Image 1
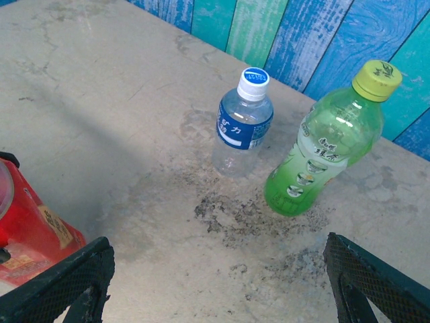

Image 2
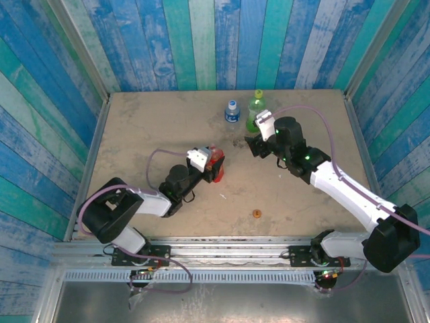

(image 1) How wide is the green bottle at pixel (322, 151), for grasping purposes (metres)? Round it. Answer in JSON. {"answer_m": 0.06}
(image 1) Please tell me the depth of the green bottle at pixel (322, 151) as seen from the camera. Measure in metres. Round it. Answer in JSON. {"answer_m": 0.24}
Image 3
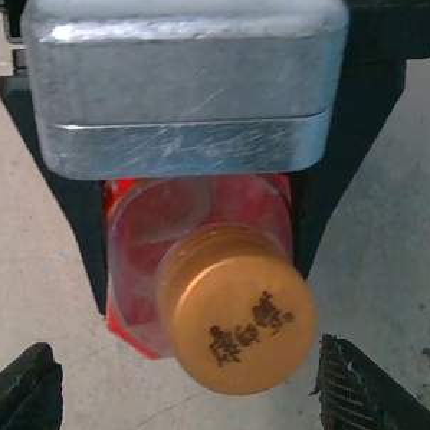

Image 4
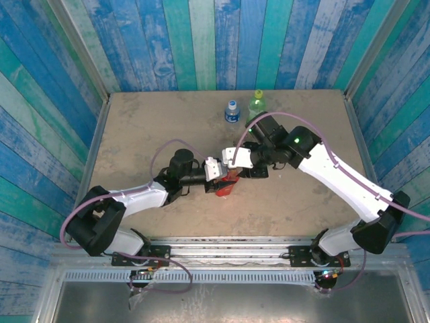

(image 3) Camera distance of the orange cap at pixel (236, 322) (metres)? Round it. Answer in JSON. {"answer_m": 0.11}
